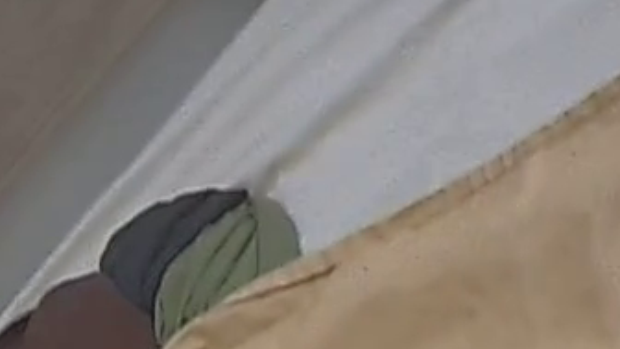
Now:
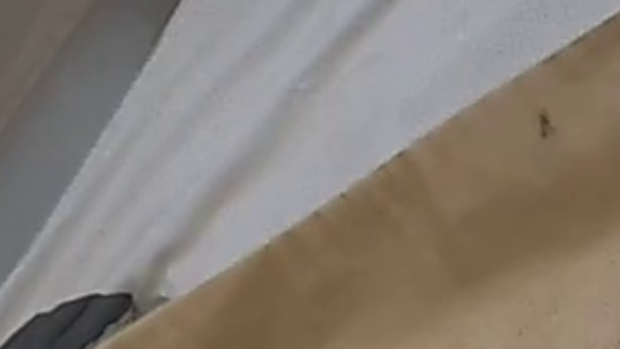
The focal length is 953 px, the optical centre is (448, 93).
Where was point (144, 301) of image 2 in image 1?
[261, 199]
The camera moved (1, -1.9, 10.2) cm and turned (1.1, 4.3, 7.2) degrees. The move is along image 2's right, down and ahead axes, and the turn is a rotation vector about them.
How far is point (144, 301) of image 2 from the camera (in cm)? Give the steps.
Same point in image 1: (261, 199)
Lens distortion: too large to triangulate
Depth ≈ 56.5 cm
